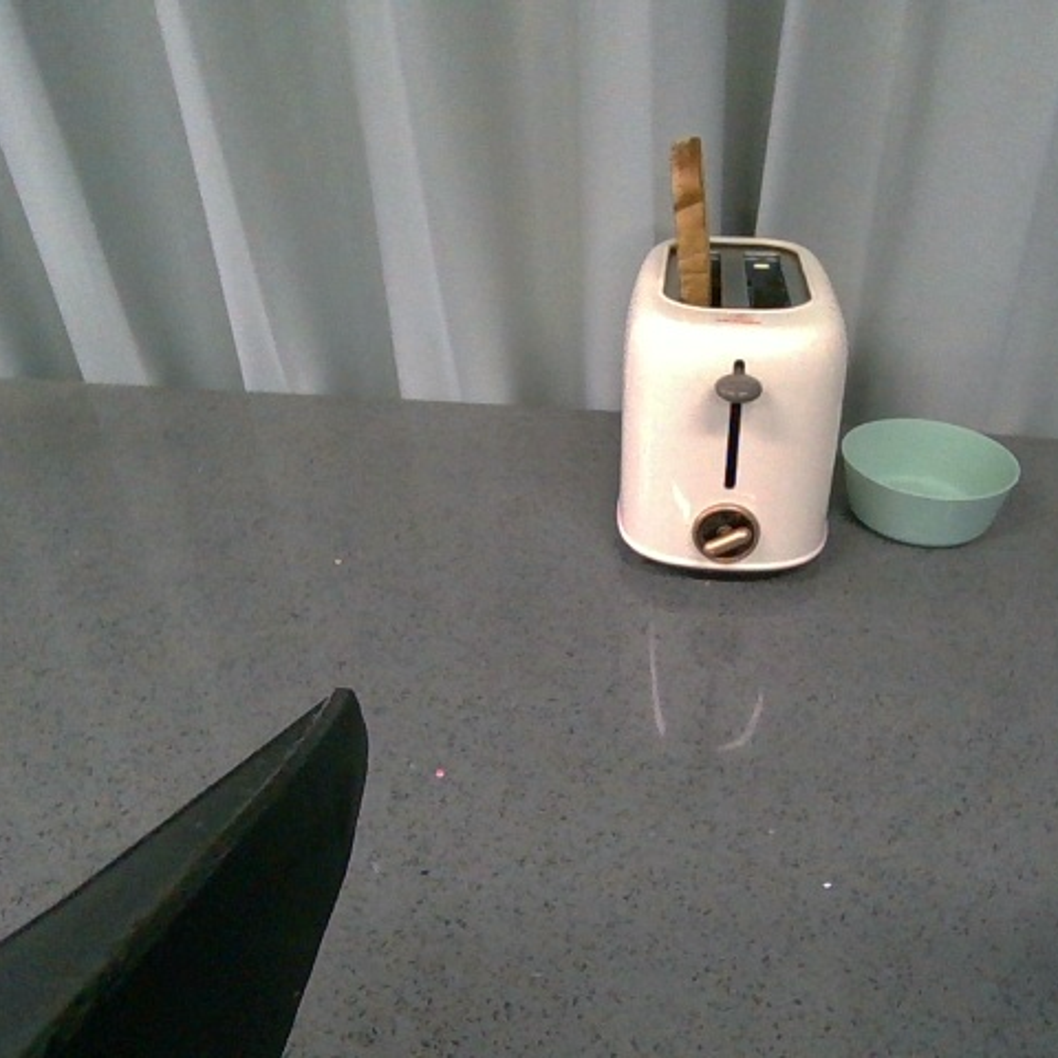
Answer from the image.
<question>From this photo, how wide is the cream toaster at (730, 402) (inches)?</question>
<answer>The cream toaster at (730, 402) is approximately 4.8 inches in width.</answer>
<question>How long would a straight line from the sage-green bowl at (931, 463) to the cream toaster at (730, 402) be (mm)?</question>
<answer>Going straight from the sage-green bowl at (931, 463) to the cream toaster at (730, 402) covers 265 millimeters.</answer>
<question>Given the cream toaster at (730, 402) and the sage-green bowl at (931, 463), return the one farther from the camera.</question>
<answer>Between the cream toaster at (730, 402) and the sage-green bowl at (931, 463), the greater distance from the camera belongs to the sage-green bowl.</answer>
